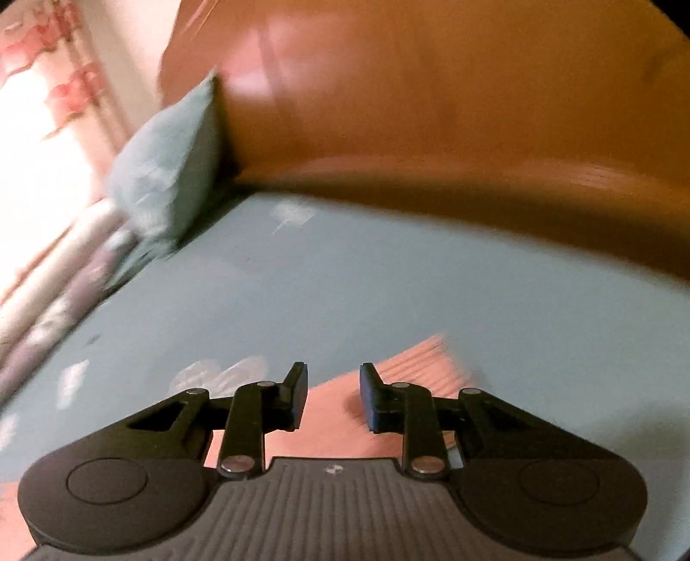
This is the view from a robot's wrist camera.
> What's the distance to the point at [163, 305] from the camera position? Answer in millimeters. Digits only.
427
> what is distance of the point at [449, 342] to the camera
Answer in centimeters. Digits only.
18.4
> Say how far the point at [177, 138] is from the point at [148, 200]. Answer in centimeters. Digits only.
14.4
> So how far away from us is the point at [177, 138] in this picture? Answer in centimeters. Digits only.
54.5
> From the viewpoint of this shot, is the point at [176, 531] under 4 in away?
yes
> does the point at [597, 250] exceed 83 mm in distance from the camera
yes
